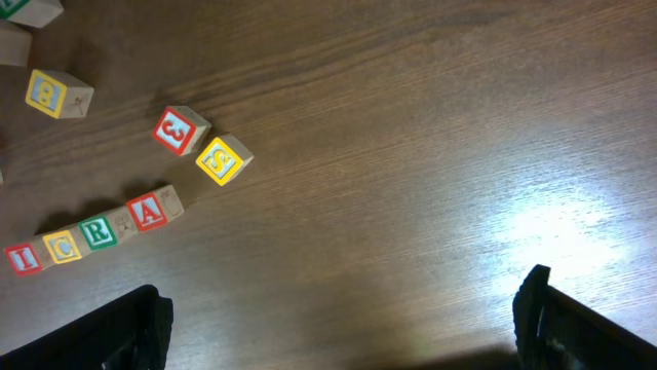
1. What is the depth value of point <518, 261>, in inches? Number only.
12.2
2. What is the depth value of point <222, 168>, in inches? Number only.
11.0
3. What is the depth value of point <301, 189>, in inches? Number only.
12.2
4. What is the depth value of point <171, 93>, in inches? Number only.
11.7
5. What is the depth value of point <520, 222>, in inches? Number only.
11.9
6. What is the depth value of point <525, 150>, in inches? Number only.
11.3
